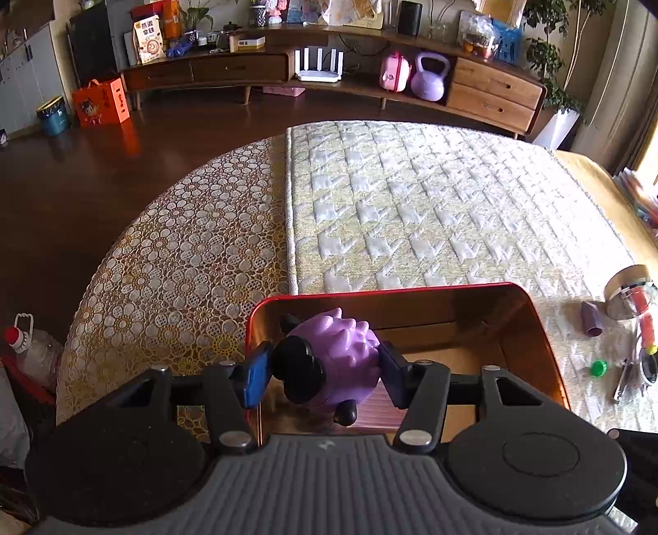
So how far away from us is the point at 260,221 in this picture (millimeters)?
298
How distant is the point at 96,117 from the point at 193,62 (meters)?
0.846
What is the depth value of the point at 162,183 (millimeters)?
1127
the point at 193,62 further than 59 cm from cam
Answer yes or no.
Yes.
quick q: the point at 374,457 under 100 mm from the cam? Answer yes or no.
Yes.
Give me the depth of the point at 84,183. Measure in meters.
1.150
